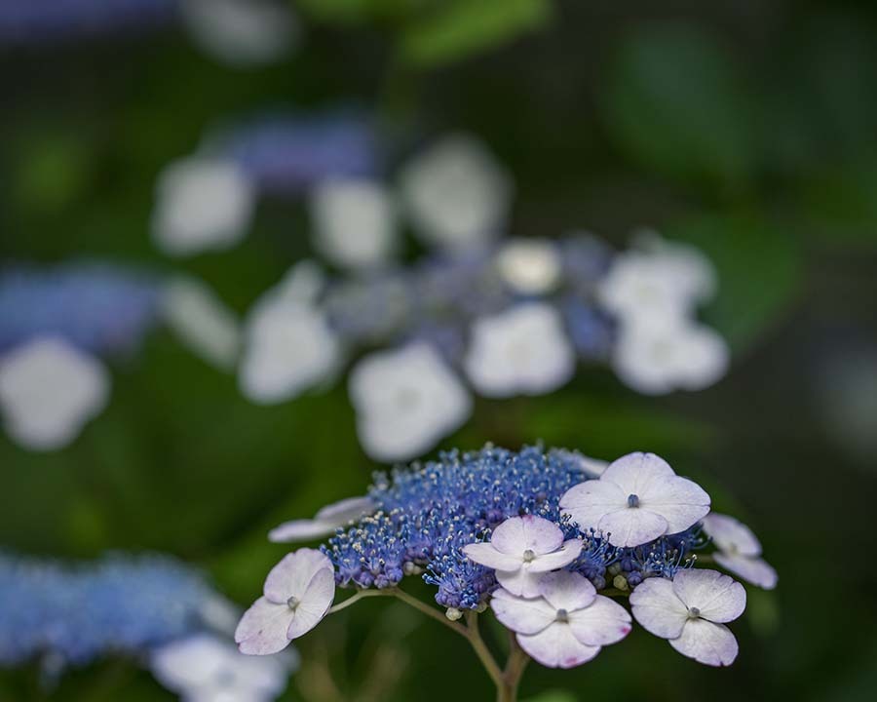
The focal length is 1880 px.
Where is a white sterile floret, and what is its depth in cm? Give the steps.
Position in the image: (636, 501)
Opposite edges: (560, 505), (708, 497)
Size in the image = √((708 - 560)² + (505 - 497)²) = 148 px
Actual size ≈ 3.1 cm
Depth = focal length · actual size / size in the image = 1880 · 3.1 / 148 = 39.4 cm
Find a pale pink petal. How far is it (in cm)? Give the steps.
Position in the image: (557, 646)
Opposite edges: (517, 640), (598, 652)
Size in the image = √((598 - 517)² + (652 - 640)²) = 82 px
Actual size ≈ 1.6 cm
Depth = focal length · actual size / size in the image = 1880 · 1.6 / 82 = 36.7 cm
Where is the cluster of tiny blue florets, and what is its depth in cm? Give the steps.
Position in the image: (472, 516)
Opposite edges: (323, 548), (694, 527)
Size in the image = √((694 - 323)² + (548 - 527)²) = 372 px
Actual size ≈ 8.1 cm
Depth = focal length · actual size / size in the image = 1880 · 8.1 / 372 = 40.9 cm
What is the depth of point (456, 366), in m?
0.576
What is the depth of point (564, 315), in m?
0.585
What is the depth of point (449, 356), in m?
0.574
